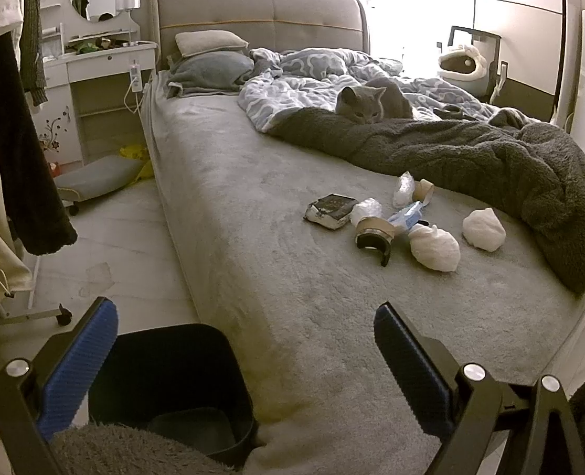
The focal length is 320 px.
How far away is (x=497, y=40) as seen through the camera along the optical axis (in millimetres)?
1630

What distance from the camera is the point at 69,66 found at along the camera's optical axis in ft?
3.78

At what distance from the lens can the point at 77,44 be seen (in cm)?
127.0

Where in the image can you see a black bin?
(168, 383)

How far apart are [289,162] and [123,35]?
1.55m

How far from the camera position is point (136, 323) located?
781 mm

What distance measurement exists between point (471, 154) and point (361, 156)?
22.3 cm

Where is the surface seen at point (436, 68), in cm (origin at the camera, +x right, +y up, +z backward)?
(102.0, 109.5, -180.6)

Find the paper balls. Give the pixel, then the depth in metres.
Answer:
[435,248], 0.356 metres

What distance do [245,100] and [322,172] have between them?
1.701 ft

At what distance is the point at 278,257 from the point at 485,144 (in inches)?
17.91

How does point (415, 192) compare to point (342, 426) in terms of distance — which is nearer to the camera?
point (342, 426)

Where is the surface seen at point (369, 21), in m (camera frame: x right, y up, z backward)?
(0.667, 1.653, -2.062)

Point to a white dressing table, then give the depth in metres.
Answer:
(99, 74), 1.263 metres

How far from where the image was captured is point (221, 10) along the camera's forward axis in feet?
4.93

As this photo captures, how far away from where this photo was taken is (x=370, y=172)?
61.1 cm

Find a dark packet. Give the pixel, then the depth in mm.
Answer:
(330, 211), 440 mm

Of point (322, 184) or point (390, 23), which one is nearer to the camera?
point (322, 184)

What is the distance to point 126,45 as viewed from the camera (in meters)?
1.33

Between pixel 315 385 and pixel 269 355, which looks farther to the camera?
pixel 269 355

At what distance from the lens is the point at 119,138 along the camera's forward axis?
5.329ft
